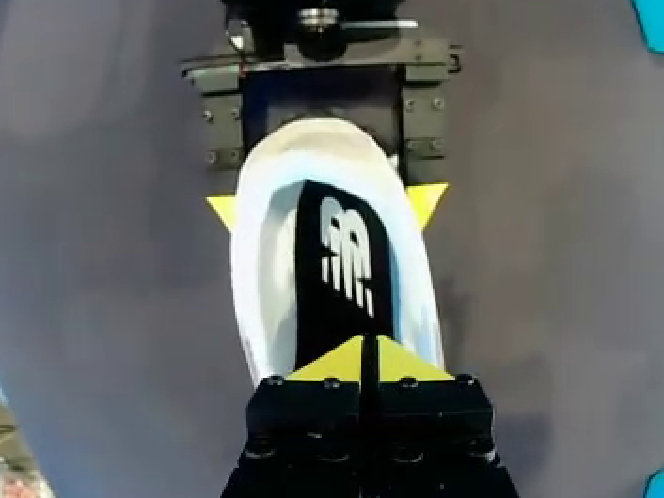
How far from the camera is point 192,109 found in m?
0.236

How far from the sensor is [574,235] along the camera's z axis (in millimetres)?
230

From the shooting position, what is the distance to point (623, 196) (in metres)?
0.223

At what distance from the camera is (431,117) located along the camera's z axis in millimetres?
178

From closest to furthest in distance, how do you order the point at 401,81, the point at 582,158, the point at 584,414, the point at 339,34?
the point at 339,34 < the point at 401,81 < the point at 582,158 < the point at 584,414

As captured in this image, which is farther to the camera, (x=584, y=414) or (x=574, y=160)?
(x=584, y=414)

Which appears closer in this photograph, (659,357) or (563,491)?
(659,357)

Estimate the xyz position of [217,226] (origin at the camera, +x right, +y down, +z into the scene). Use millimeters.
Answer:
(-73, -13, 246)

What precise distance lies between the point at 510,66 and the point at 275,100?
15.4cm

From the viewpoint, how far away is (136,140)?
0.793 ft

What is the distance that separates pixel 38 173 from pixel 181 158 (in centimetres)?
14.1

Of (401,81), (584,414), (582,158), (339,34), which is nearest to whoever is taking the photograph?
(339,34)

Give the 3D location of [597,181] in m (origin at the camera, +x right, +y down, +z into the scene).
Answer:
(0.180, -0.041, 0.223)

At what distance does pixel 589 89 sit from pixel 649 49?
0.260 ft

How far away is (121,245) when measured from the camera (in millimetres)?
254

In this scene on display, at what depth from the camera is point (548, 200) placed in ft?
0.749

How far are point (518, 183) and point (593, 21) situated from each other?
0.464 feet

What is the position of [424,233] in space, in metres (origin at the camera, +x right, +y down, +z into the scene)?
(0.056, -0.009, 0.237)

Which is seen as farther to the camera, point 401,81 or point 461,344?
point 461,344

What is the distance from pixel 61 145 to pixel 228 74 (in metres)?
0.180

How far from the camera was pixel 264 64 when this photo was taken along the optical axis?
169mm

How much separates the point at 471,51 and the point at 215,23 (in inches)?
6.75

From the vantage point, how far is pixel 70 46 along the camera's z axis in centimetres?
23.5
